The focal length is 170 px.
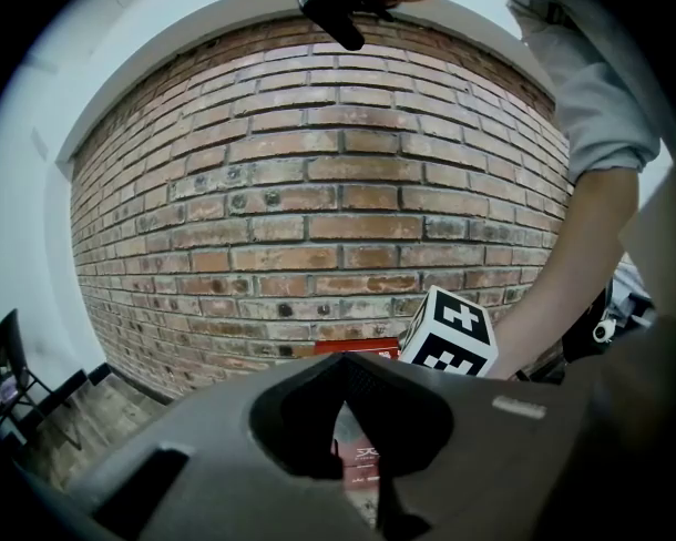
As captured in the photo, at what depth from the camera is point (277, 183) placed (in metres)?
0.304

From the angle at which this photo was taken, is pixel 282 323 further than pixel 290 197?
Yes

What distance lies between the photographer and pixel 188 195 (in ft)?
0.981

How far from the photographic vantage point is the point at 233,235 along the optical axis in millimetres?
323

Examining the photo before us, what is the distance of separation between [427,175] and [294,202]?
282 mm

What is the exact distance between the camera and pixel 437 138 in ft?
0.924

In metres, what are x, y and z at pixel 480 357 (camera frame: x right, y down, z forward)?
(0.104, 0.063, 0.092)

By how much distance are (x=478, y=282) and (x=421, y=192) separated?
0.891 feet

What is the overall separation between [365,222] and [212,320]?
0.449 meters

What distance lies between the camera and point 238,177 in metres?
0.297

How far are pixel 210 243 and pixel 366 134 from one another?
16.16 inches

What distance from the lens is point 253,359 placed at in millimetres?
396

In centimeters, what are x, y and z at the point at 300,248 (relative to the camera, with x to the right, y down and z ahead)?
(-7.5, -4.4, 33.2)

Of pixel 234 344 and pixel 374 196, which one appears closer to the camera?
pixel 374 196

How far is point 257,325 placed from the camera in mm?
371

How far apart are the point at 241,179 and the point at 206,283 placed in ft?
0.842

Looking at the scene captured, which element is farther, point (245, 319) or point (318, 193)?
point (245, 319)

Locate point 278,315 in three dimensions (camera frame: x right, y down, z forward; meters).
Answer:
(-0.136, 0.103, 0.365)

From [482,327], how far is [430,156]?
0.353 metres

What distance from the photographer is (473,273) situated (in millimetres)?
350

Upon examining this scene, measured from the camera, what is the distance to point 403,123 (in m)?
0.276
